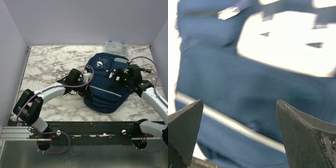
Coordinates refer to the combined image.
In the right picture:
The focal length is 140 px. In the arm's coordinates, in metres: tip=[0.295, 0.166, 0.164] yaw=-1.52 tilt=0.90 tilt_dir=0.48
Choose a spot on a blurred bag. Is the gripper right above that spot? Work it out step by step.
Blurred bag: at (236, 80)
Going straight down, the gripper lands at: (254, 97)
Gap right in the picture ~ -0.026 m
Gap up in the picture ~ 0.022 m
Picture right, in the arm's axes = (cos(yaw), sin(yaw)) = (cos(-1.52), sin(-1.52)) = (0.051, -0.999)
Picture up, in the arm's axes = (-sin(yaw), cos(yaw)) = (0.999, 0.051)
Move = gap right * picture right + gap up * picture up = -0.026 * (0.051, -0.999) + 0.022 * (0.999, 0.051) = (0.021, 0.027) m
New position = tip + move = (0.295, 0.166) + (0.021, 0.027) = (0.316, 0.193) m
Distance to move = sqrt(0.021**2 + 0.027**2) = 0.034 m
Lined up (within 0.02 m)? 0.034 >= 0.02, so no
